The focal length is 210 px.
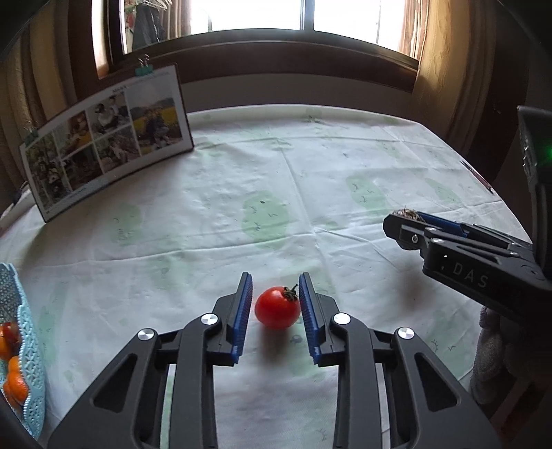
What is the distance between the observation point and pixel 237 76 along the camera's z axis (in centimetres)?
52.4

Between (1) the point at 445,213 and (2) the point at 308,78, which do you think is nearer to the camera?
(1) the point at 445,213

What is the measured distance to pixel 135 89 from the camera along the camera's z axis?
0.204 m

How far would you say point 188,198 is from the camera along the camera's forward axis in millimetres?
218

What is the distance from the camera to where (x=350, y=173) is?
253 mm

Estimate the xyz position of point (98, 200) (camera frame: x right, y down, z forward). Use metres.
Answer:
(-0.247, -0.037, 0.221)

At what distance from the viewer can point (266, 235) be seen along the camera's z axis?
186 mm

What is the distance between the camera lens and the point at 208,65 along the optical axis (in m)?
0.483

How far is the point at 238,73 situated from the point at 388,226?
629 mm

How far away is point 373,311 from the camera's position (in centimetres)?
13.8

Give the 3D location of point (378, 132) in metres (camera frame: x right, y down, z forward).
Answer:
(0.211, -0.189, 0.361)

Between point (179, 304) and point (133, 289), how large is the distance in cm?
4.8

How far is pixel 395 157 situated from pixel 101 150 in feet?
1.490

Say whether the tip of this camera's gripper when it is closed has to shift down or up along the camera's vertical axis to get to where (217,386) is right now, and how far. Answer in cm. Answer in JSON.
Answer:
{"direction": "down", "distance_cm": 6.6}

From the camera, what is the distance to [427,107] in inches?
22.97

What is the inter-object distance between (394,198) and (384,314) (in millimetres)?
149

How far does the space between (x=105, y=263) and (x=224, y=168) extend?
0.584ft

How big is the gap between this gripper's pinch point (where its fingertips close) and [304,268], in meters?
0.042

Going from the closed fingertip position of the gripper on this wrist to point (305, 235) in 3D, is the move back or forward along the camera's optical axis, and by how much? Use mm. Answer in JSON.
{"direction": "forward", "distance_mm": 56}

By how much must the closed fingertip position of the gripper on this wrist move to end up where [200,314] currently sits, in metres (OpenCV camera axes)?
(-0.052, 0.028, 0.005)

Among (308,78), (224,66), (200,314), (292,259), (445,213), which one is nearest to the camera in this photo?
(200,314)

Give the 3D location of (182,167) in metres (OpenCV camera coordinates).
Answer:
(-0.123, -0.080, 0.260)

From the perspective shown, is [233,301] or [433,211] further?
[433,211]

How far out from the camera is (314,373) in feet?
0.362

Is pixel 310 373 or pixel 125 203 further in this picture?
pixel 125 203

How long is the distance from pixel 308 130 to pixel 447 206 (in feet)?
0.837

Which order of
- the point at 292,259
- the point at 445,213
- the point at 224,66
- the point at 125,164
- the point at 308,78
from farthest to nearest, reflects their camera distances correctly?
the point at 308,78 → the point at 224,66 → the point at 125,164 → the point at 445,213 → the point at 292,259
